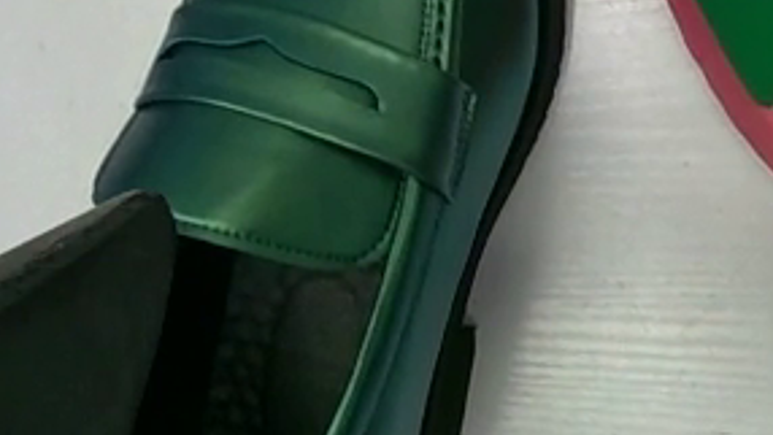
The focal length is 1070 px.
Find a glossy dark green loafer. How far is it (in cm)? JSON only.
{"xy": [341, 106], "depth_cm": 27.4}
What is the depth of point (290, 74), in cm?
27.6
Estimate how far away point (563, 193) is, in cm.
33.4
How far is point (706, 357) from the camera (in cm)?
32.3
